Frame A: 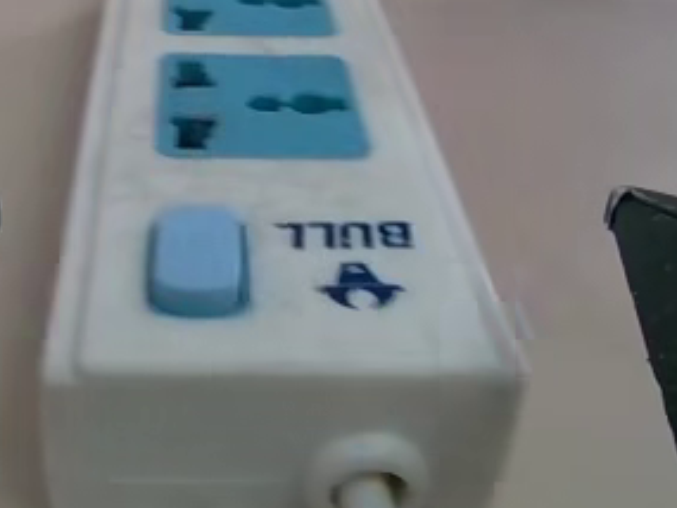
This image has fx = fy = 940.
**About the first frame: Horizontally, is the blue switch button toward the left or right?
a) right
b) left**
b) left

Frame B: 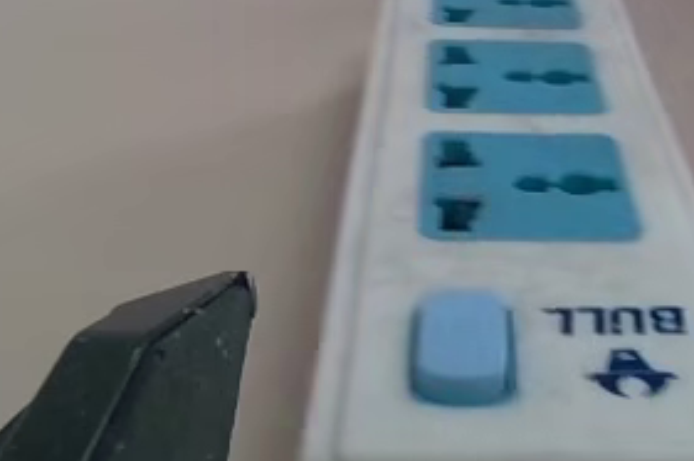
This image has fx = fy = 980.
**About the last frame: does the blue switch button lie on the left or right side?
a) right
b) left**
a) right

